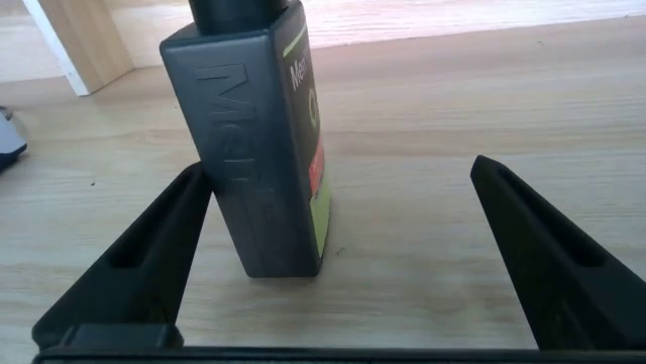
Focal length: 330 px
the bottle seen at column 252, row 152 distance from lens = 0.108 m
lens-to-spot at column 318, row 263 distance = 0.143 m
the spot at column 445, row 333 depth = 0.117 m
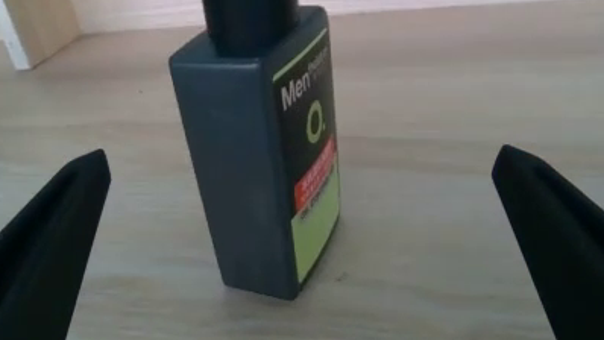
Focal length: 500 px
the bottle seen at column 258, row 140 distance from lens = 0.158 m
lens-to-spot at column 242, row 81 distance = 0.147 m
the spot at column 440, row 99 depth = 0.336 m
